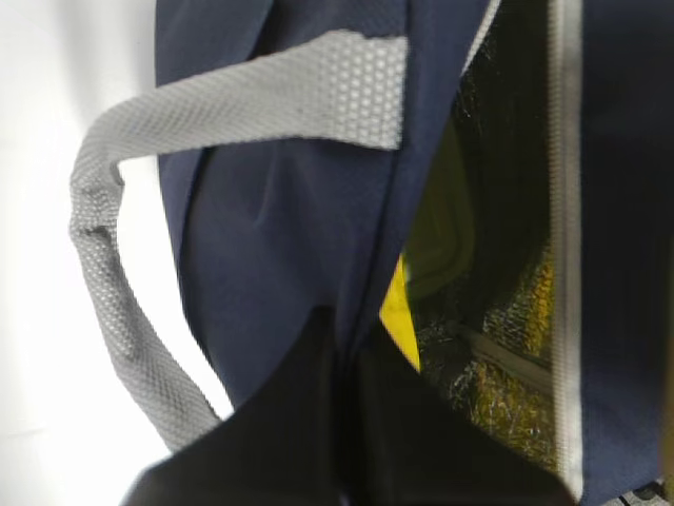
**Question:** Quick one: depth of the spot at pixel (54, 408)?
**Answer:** 324 mm

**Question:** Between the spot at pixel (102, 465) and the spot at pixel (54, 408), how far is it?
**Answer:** 48 mm

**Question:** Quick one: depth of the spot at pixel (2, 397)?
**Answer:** 318 mm

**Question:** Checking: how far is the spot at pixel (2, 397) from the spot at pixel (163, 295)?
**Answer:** 113 mm

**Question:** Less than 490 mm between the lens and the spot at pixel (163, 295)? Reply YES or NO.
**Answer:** YES

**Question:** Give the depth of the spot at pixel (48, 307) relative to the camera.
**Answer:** 315 mm

